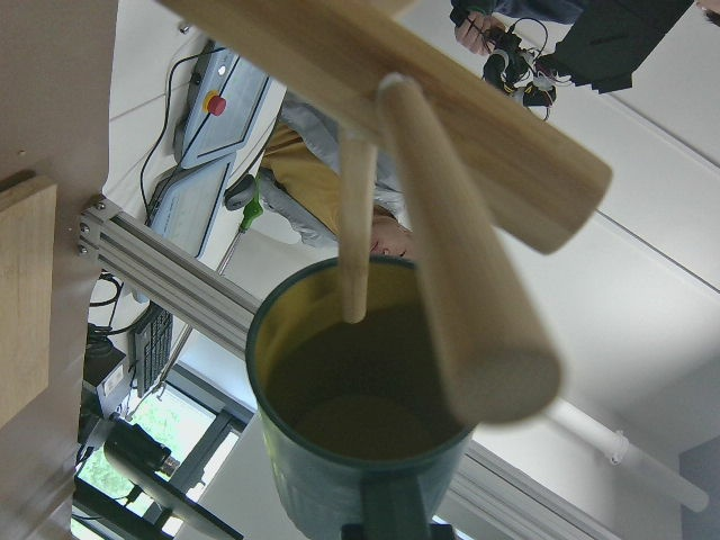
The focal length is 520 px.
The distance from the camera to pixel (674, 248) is 234.9 cm.
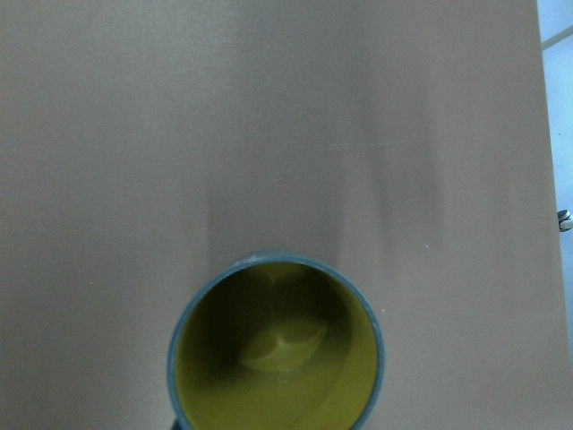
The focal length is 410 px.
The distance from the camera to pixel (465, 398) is 25.8 cm.
